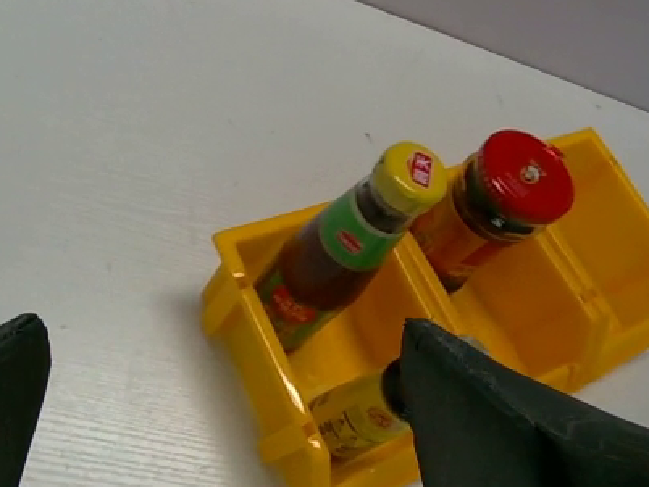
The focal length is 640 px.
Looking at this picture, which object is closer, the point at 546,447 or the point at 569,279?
the point at 546,447

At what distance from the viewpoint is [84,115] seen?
1.499 ft

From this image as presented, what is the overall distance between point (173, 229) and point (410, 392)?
0.33 m

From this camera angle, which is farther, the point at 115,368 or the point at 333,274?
the point at 115,368

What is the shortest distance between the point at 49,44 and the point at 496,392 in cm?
47.9

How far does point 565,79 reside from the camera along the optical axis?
28.38 inches

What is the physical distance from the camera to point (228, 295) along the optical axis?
0.37m

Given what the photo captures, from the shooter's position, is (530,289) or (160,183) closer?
(160,183)

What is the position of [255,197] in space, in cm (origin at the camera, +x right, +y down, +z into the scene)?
(-5.3, -3.5, 48.5)

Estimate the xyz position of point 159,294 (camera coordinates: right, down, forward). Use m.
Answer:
(-0.111, 0.034, 0.416)

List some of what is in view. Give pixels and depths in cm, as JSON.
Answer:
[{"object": "tray", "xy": [636, 253], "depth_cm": 54.8}, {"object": "sauce bottle", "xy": [341, 252], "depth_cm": 32.3}]

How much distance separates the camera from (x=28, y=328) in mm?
129

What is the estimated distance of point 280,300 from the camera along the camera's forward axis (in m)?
0.37

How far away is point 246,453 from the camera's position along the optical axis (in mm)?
390

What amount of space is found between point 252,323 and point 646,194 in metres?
0.50

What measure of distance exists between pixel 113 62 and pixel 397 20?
0.992 feet

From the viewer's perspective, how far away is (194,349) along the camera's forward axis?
0.41 m

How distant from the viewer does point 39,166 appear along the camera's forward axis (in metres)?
0.42
